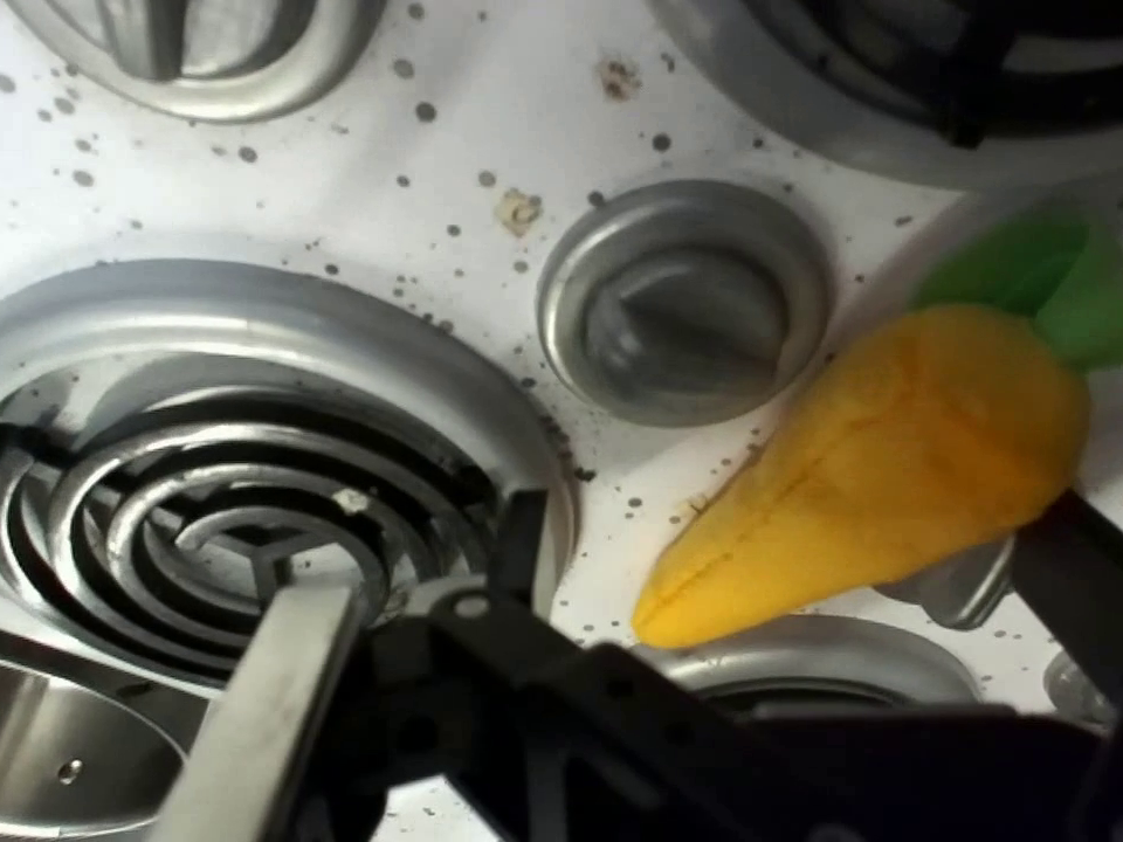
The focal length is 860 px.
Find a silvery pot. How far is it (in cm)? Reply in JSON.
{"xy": [19, 749], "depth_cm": 31.8}
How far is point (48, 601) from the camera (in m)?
0.192
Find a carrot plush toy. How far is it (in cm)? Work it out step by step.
Pixel: (887, 467)
Edge pixels: (821, 377), (973, 545)
Apparent span = √((973 − 821)² + (545 − 377)²) = 227 px
Real span ≈ 3.8 cm
Depth = focal length × real span ÷ apparent span = 860 × 3.8 ÷ 227 = 14.4 cm
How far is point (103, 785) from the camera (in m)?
0.323
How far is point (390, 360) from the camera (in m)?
0.157
